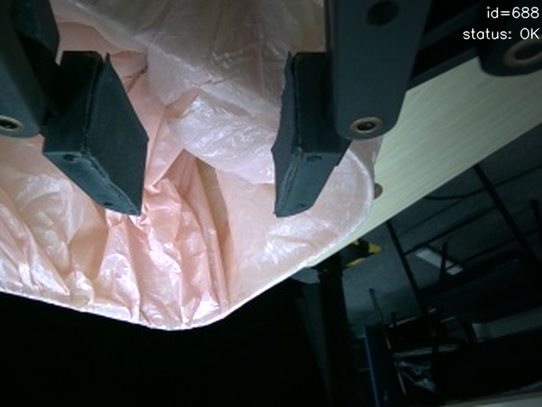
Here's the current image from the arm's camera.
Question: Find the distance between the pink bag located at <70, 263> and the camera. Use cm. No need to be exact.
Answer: 19

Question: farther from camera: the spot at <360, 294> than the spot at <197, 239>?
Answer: Yes

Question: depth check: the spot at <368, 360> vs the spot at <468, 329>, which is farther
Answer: spot at <368, 360>

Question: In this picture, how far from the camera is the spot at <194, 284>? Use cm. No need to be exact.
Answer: 21

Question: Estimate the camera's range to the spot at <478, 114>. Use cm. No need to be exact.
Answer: 48

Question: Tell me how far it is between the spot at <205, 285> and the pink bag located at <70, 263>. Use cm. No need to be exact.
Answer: 8

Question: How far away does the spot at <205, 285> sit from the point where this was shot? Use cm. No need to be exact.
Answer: 21

